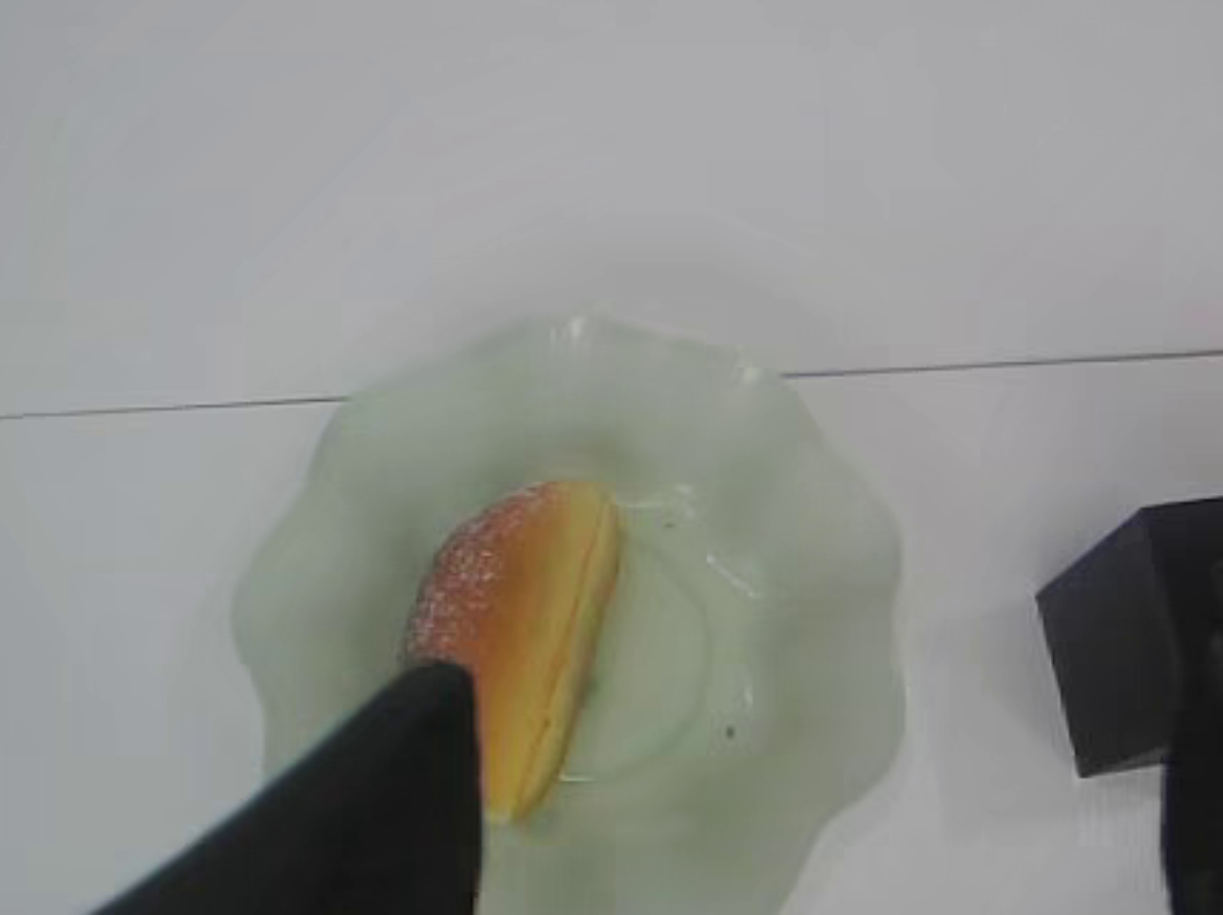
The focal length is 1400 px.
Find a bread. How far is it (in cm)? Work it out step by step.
Position in the image: (517, 591)
Edges: (415, 615), (587, 663)
Size in the image = √((587 - 415)² + (663 - 615)²) = 179 px
True size ≈ 6.0 cm
Distance from the camera = focal length · true size / size in the image = 1400 · 6.0 / 179 = 46.9 cm
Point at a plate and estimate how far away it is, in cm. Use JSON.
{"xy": [745, 708], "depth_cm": 51.3}
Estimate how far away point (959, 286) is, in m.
0.60
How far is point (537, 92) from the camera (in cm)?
60.7
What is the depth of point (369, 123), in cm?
58.7
